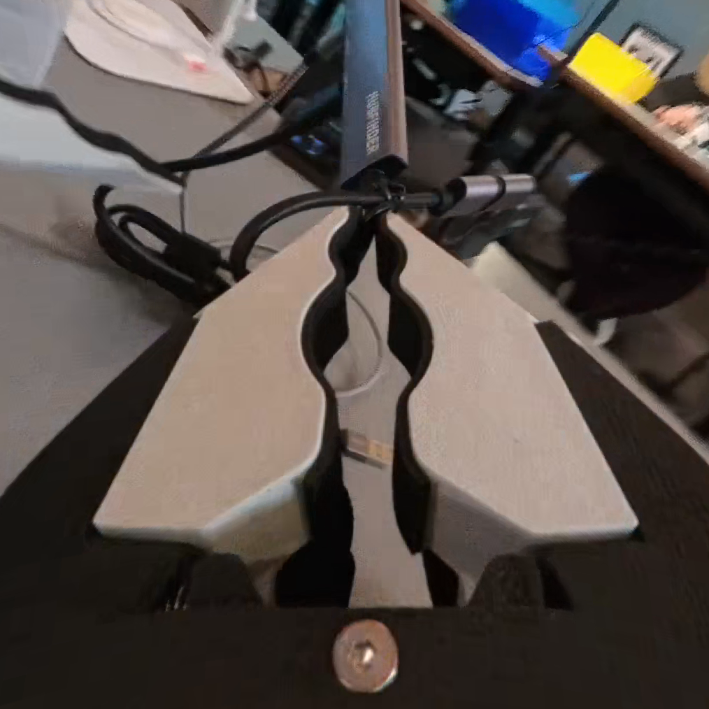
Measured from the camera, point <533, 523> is 2.7 in away.
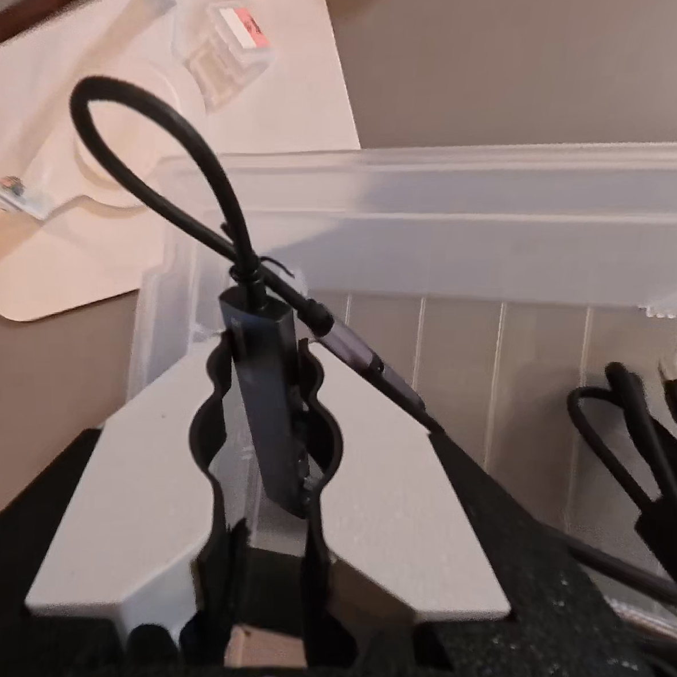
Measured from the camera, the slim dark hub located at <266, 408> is 5.5 in away.
